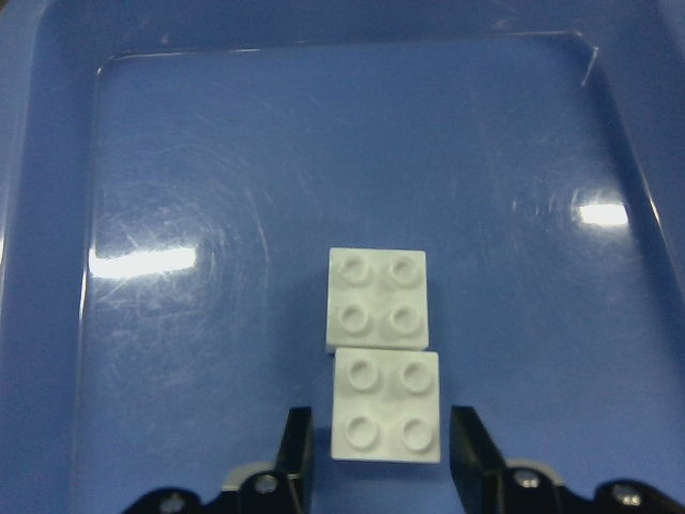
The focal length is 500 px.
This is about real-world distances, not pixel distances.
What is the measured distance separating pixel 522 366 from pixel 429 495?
54mm

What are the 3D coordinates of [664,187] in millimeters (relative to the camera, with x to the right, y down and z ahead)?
(126, -27, 195)

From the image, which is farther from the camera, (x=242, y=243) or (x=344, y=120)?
(x=344, y=120)

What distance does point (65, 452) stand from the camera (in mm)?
155

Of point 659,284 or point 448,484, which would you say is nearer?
point 448,484

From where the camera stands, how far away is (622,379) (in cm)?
17.4

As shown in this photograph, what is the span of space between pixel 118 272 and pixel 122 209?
2.5cm

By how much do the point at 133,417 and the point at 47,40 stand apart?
5.42 inches

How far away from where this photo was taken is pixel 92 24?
0.194 metres

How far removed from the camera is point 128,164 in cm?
19.2

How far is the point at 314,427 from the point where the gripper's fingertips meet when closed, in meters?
0.022

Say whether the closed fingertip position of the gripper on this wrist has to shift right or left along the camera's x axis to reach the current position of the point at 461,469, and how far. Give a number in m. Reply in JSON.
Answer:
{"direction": "right", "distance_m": 0.023}

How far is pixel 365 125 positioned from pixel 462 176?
1.75 inches

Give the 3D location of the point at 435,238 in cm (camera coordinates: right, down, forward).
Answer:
(3.4, -0.7, 18.8)

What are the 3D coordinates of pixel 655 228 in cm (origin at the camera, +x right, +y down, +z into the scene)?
(12.2, -1.1, 19.5)

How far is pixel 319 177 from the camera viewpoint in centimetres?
19.4

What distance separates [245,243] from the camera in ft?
0.602

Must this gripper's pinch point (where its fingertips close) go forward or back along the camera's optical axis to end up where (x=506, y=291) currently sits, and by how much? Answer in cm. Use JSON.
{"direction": "forward", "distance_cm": 2.2}

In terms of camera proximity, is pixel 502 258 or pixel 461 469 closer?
pixel 461 469

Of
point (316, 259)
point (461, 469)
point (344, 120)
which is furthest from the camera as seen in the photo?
point (344, 120)

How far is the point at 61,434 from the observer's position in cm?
15.5

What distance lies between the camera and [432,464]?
6.38 inches

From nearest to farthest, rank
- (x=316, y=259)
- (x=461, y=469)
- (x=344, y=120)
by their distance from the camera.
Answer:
1. (x=461, y=469)
2. (x=316, y=259)
3. (x=344, y=120)

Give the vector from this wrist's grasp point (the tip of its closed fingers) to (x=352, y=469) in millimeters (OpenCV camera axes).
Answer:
(-9, 11, 0)

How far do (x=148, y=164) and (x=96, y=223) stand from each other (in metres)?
0.029

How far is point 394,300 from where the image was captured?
159mm

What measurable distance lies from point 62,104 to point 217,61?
2.48 inches
